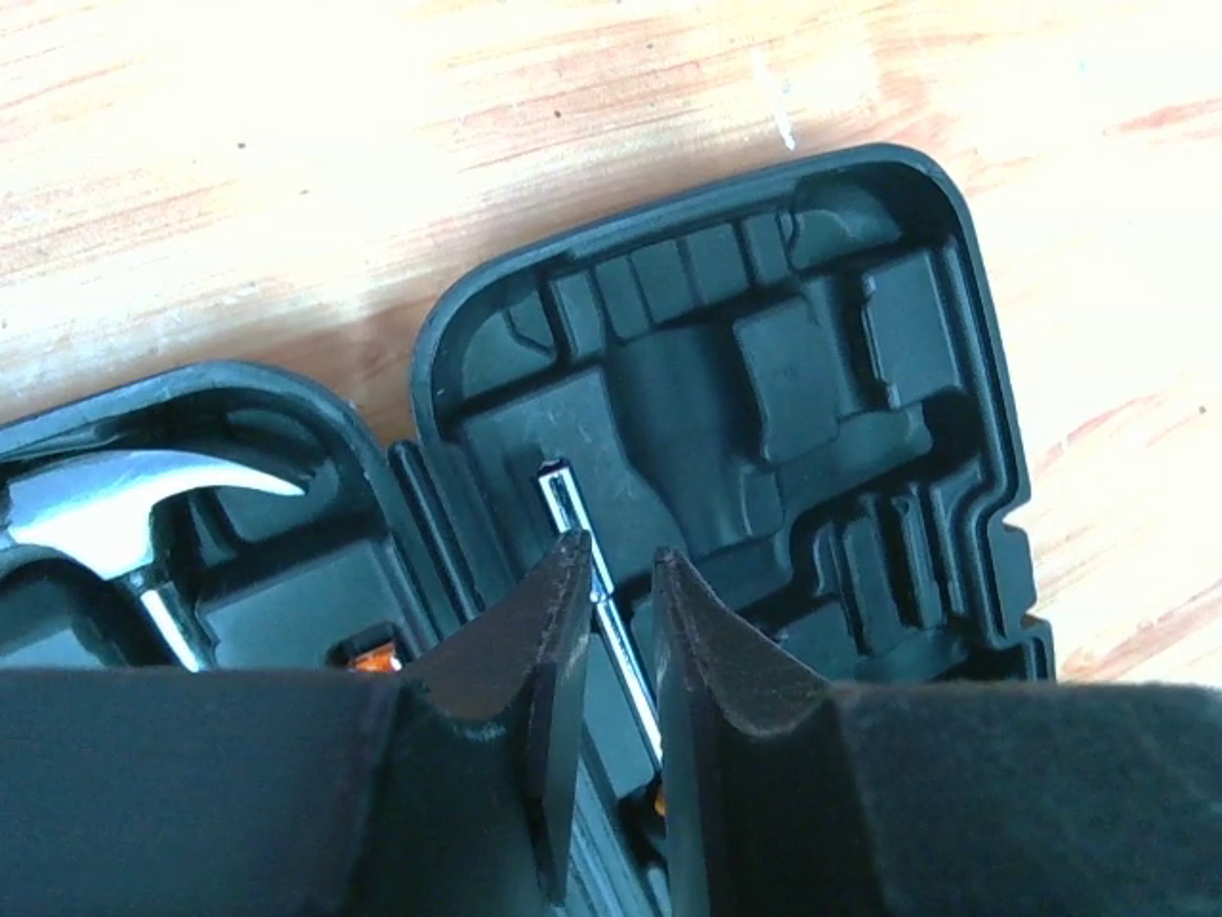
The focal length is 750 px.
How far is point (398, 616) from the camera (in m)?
0.160
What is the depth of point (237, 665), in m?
0.154
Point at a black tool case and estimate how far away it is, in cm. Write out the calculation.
Location: (757, 358)
Endpoints: (168, 562), (1012, 401)
Size in the image = √((1012 − 168)² + (562 − 401)²) = 859 px
Real size ≈ 20.6 cm
Distance = focal length × real size / size in the image = 750 × 20.6 / 859 = 18.0 cm
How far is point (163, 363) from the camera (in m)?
0.161
